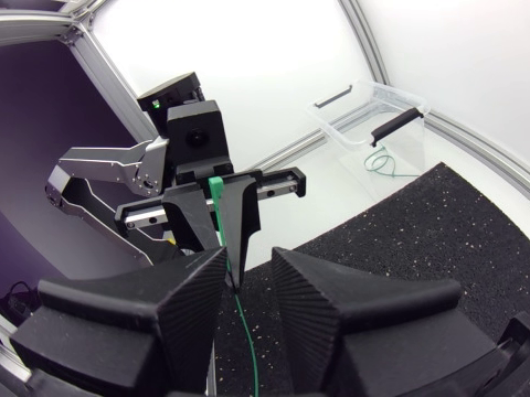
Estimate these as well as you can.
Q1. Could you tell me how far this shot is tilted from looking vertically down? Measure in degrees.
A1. 59 deg

